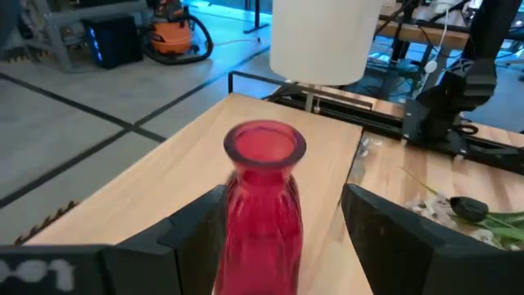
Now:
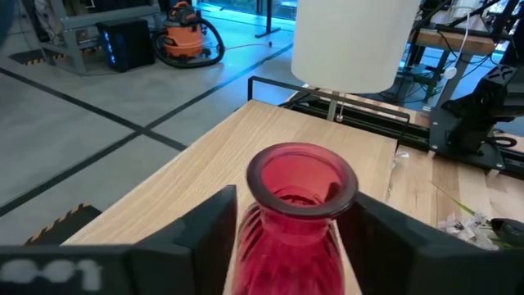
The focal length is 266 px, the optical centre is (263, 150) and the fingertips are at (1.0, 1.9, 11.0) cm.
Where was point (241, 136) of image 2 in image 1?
[221, 126]
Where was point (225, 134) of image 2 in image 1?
[206, 126]
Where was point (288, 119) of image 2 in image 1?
[267, 110]
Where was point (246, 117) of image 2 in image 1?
[227, 109]
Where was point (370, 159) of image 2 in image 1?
[338, 144]
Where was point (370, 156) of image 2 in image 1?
[338, 142]
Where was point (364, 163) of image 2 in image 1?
[332, 147]
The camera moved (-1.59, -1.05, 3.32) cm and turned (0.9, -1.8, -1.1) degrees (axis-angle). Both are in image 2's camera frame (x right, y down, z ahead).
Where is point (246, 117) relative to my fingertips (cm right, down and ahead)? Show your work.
Match in image 1: (227, 109)
Lens distortion: small
With the camera's turn undone = (227, 109) rotated by (-0.9, 1.8, 1.1) degrees = (236, 113)
Parallax in x = 236 - 246 = -10 px
Pixels from centre = 236 - 263 = -27 px
Depth = (focal length * move right - pixels from centre * move ahead) / parallax = (266 * (-1.59) - (-27) * 3.32) / (-10) = (-422.94 - (-89.64)) / (-10) = -333.3 / (-10) = 33.3 cm
Right of the camera = (x - centre x) * depth / focal length = (246 - 263) * 33.3 / 266 = -2.1 cm
Down from the camera = (y - centre y) * depth / focal length = (117 - 150) * 33.3 / 266 = -4.1 cm
From the fingertips = (right, down, depth) - fingertips = (-2.1, -4.1, 33.3) - (1.0, 1.9, 11.0) = (-3.1, -6.0, 22.3) cm
Would closing now pinch that exact spot? no
